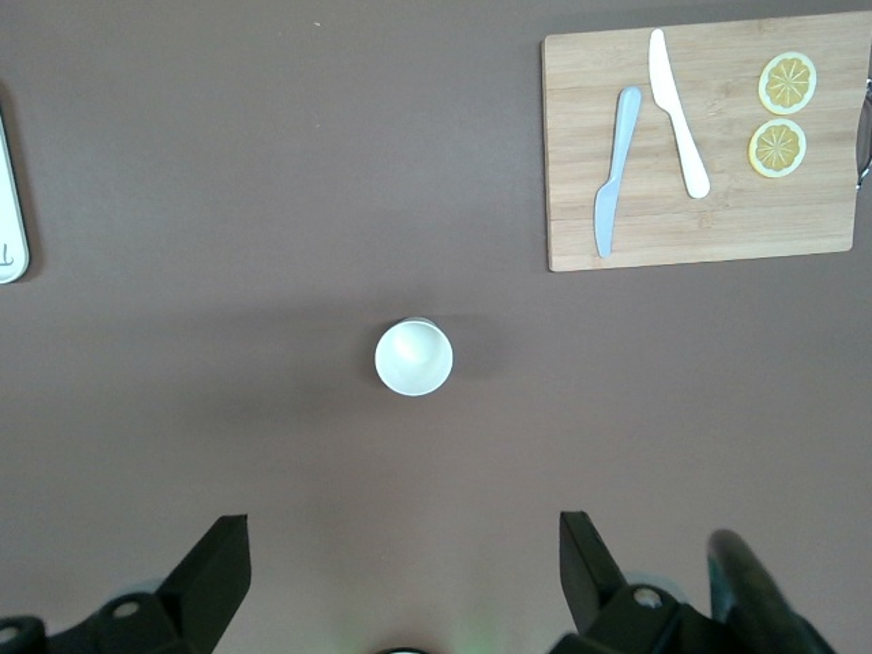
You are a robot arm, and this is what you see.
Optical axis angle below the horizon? About 79°.
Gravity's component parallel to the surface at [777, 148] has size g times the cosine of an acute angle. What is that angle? About 88°.
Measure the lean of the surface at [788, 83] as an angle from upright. About 88°.
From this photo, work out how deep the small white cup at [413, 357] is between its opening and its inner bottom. About 2.7 inches.
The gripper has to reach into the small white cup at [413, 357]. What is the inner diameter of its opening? About 2.6 inches.
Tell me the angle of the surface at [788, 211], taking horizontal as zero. About 2°.
